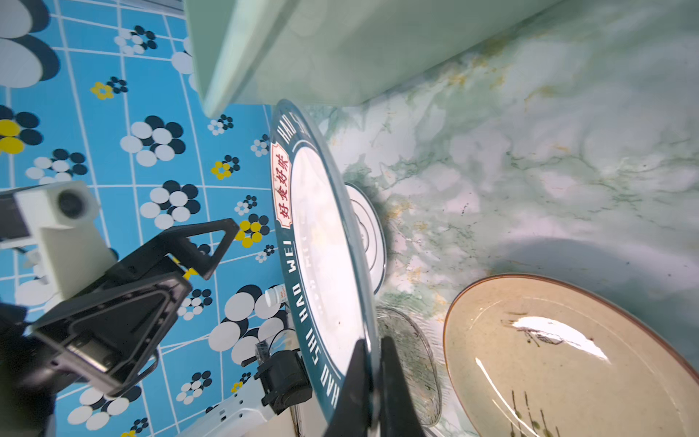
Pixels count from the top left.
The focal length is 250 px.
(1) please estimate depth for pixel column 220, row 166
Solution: 65.8 cm
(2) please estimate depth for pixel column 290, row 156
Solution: 16.1 cm
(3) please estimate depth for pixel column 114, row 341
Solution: 17.0 cm
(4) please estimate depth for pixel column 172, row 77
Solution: 58.7 cm
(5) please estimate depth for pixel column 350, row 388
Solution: 6.6 cm
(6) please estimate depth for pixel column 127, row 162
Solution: 54.7 cm
